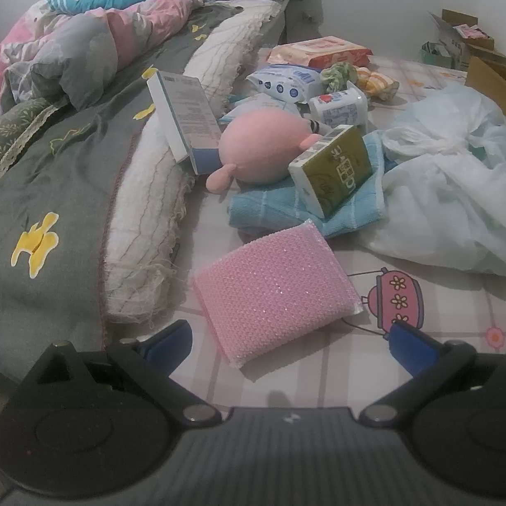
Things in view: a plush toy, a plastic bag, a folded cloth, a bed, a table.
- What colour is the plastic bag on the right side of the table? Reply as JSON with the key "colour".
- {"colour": "white"}
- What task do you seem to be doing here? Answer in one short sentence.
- I seem to be reaching to pick up the pink sponge-like pad from the table.
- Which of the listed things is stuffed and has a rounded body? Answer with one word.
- Plush
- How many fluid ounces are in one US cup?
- 8 fluid ounces
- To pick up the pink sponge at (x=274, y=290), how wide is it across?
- 11.2 cm
